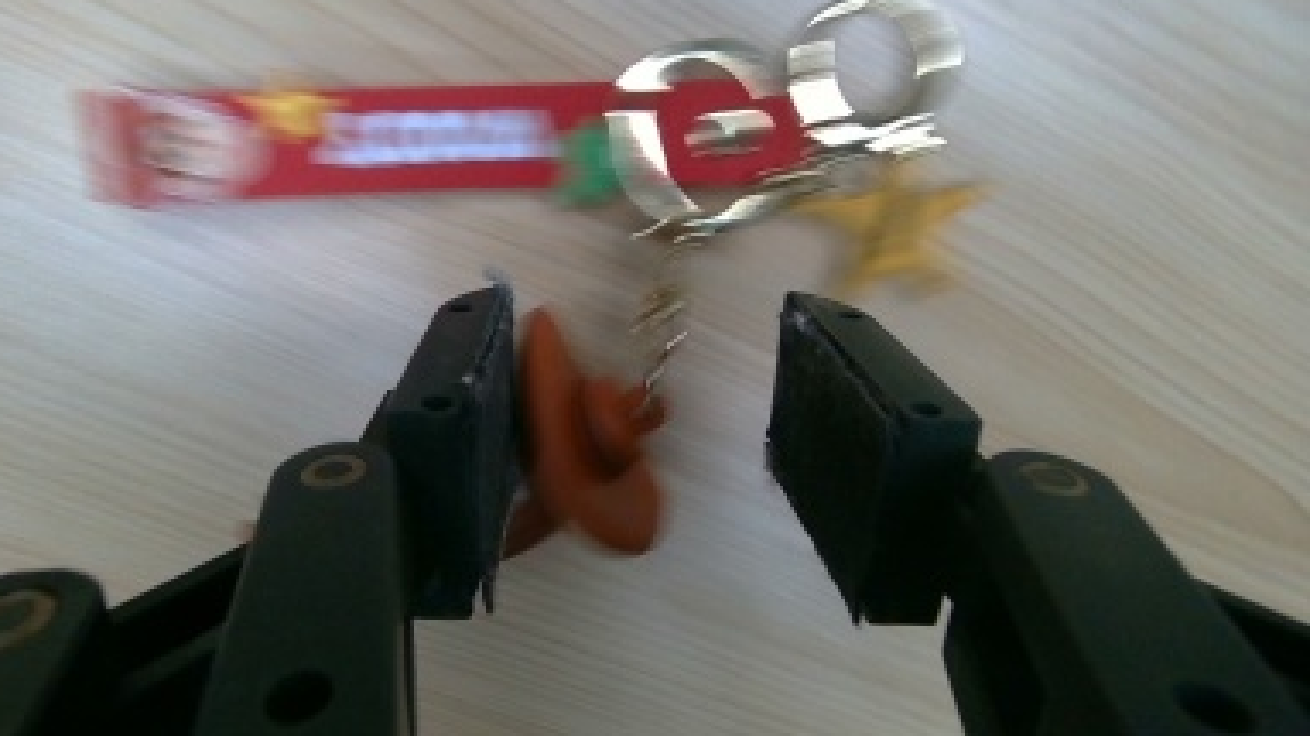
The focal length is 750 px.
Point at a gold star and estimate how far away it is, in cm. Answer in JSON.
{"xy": [289, 111], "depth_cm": 11.9}
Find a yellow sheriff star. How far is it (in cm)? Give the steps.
Location: (891, 213)
Endpoints: (879, 182), (925, 285)
Size in the image = √((925 - 879)² + (285 - 182)²) = 113 px
Actual size ≈ 2.1 cm
Distance from the camera = focal length × actual size / size in the image = 750 × 2.1 / 113 = 13.9 cm
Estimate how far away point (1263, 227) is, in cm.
13.5
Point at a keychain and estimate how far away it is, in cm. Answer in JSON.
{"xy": [702, 142], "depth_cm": 12.5}
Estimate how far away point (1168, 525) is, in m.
0.149
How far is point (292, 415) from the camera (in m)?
0.131
